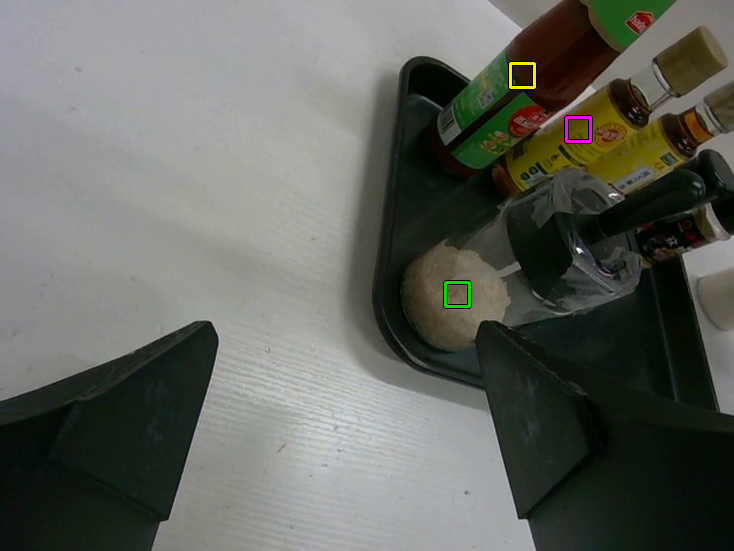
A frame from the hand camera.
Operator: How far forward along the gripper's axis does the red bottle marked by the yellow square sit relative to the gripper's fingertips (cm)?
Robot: About 17.7 cm, forward only.
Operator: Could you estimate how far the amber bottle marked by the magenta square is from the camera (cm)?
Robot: Estimated at 29.8 cm.
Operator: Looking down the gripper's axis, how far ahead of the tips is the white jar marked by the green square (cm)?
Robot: That'd be 6.5 cm.
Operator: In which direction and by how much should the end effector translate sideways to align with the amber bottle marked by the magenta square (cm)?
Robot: Estimate: 15.3 cm right.
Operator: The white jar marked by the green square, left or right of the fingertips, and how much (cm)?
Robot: Roughly 5.7 cm right.
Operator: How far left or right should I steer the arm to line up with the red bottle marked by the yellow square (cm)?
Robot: 10.1 cm right to line up with the red bottle marked by the yellow square.
